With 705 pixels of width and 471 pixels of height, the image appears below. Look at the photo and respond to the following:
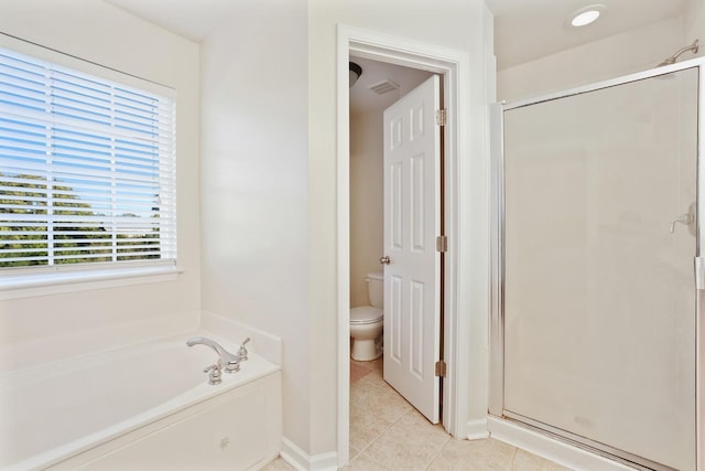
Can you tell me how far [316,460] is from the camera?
55.1 inches

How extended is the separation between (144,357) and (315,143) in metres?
1.66

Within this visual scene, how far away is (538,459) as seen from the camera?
1.50 meters

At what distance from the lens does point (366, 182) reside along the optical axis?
320cm

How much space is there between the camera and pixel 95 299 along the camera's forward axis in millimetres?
1775

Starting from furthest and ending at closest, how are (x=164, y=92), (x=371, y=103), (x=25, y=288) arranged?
1. (x=371, y=103)
2. (x=164, y=92)
3. (x=25, y=288)

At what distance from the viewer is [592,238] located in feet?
4.87

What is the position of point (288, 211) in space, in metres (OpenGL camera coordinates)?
(-0.33, 0.12, -1.50)

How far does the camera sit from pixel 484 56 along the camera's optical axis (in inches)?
65.7

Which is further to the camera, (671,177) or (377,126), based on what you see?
(377,126)

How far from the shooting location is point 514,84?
223 centimetres

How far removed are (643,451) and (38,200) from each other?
3258 mm

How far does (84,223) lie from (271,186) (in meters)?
1.18

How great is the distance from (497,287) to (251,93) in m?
1.81

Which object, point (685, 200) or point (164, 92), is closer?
point (685, 200)

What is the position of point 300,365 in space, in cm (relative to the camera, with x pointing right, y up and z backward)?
(-26, -64, -146)

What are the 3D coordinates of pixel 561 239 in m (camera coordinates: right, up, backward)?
(1.10, -0.02, -1.56)

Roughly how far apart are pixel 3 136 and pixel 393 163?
2.17 meters

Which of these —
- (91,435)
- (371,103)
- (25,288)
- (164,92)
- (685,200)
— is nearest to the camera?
(91,435)

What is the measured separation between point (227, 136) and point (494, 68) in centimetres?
169

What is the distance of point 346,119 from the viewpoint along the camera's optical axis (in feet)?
4.67

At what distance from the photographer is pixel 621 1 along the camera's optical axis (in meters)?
1.61

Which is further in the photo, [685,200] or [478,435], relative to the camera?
[478,435]
